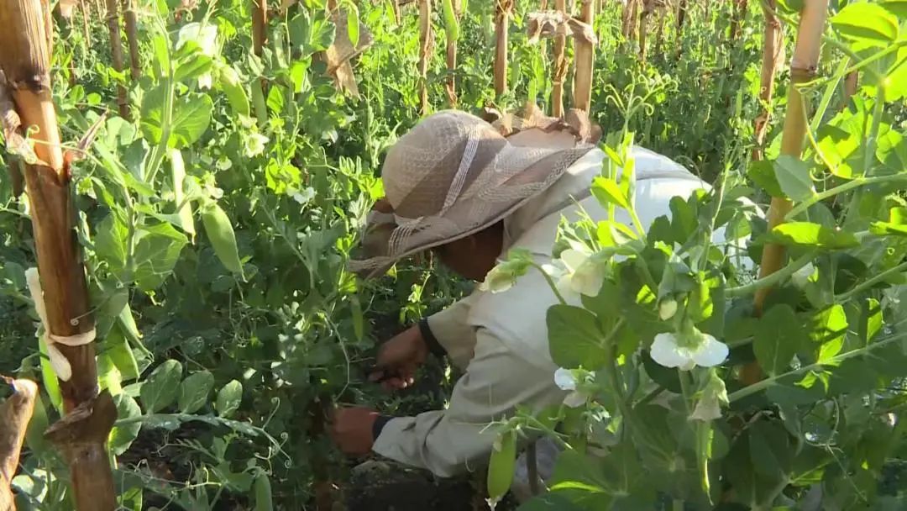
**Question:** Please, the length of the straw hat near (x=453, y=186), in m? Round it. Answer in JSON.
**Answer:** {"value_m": 0.37}

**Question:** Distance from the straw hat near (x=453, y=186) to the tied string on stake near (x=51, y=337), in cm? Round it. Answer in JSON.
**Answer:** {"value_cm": 70}

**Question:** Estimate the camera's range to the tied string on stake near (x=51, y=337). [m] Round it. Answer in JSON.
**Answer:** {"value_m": 1.14}

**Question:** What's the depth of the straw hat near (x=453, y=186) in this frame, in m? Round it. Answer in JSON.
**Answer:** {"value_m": 1.71}

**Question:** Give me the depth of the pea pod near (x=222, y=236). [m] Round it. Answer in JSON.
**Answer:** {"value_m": 1.29}

